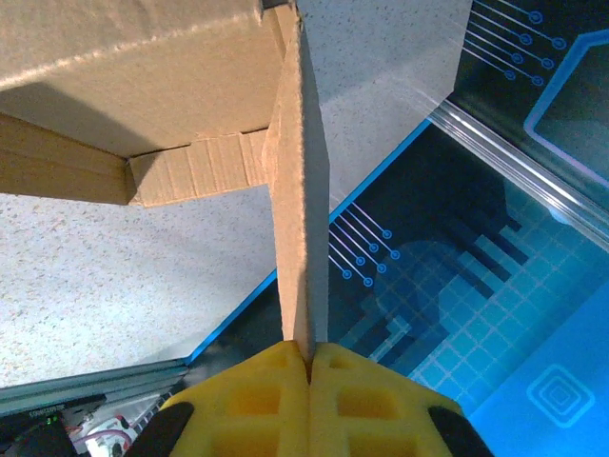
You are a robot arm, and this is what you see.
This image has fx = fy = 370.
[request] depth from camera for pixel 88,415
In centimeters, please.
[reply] It's roughly 53.7 centimeters from the lens.
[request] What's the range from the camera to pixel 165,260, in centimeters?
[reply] Looks like 41.4 centimeters.
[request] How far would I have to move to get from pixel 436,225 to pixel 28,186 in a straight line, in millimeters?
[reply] 654 millimeters
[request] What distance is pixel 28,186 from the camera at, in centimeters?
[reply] The camera is 17.9 centimeters from pixel 28,186.
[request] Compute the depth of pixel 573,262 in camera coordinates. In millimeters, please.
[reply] Estimated at 633 millimeters.
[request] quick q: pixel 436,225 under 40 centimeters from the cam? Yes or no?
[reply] no
